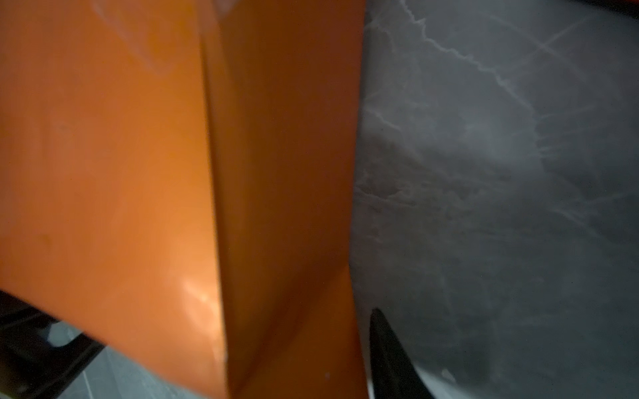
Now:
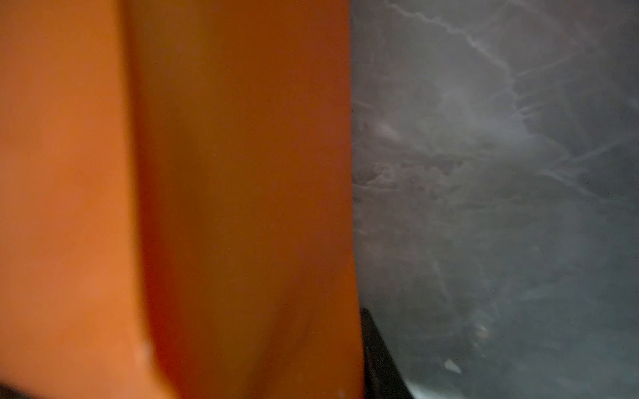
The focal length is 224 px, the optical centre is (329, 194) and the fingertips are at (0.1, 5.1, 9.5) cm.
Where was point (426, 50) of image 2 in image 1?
[456, 84]
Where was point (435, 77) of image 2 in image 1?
[462, 109]
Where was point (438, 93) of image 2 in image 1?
[463, 124]
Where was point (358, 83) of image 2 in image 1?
[389, 106]
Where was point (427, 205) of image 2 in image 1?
[441, 224]
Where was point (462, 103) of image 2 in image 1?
[485, 136]
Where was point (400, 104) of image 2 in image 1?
[427, 130]
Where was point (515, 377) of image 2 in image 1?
[507, 395]
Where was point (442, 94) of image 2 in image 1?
[467, 126]
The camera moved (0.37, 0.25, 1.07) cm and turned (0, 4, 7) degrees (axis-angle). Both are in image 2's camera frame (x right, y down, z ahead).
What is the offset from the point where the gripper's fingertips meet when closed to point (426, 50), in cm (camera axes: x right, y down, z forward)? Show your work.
Same point in image 1: (456, 84)
Lens distortion: small
With the camera's turn undone = (456, 84) rotated by (0, -4, -7) degrees = (422, 74)
Shift in y = 74 - 50 = 24 px
Pixels from centre = 74 - 194 = -120 px
Depth = (focal length * move down - pixels from centre * move ahead) / shift = (224 * 0.25 - (-120) * 1.07) / 24 = (56 - (-128.4)) / 24 = 184.4 / 24 = 7.7 cm
Right of the camera ~ 3.3 cm
Down from the camera ~ -4.6 cm
Offset = (right, down, depth) - fingertips = (3.3, -4.6, 7.7) - (0.1, 5.1, 9.5) = (3.2, -9.7, -1.8) cm
Between the fingers? no
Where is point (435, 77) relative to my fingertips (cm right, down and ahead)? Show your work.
Same point in image 1: (462, 109)
Lens distortion: small, but non-square pixels can throw off triangulation
Estimated depth ~ 8.2 cm
Right of the camera ~ 3.9 cm
Down from the camera ~ -4.0 cm
Offset = (right, down, depth) - fingertips = (3.9, -4.0, 8.2) - (0.1, 5.1, 9.5) = (3.8, -9.1, -1.3) cm
Between the fingers? no
